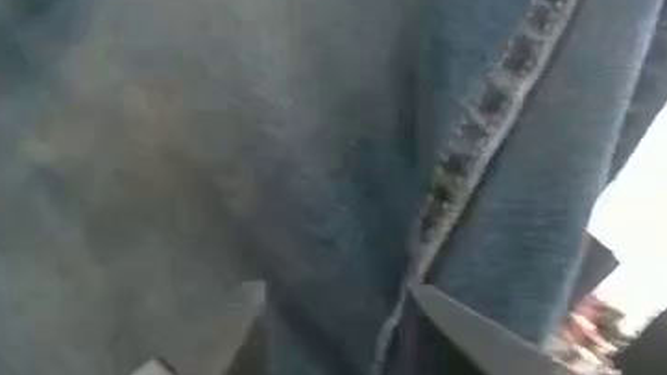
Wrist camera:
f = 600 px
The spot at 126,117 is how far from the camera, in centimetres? 14.8 cm.
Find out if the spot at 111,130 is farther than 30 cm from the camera No.
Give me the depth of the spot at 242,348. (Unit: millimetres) 79 mm.
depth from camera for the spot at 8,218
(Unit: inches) 5.6 in.
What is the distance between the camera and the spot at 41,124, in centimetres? 15.0 cm.
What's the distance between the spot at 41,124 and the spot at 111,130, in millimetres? 20 mm.
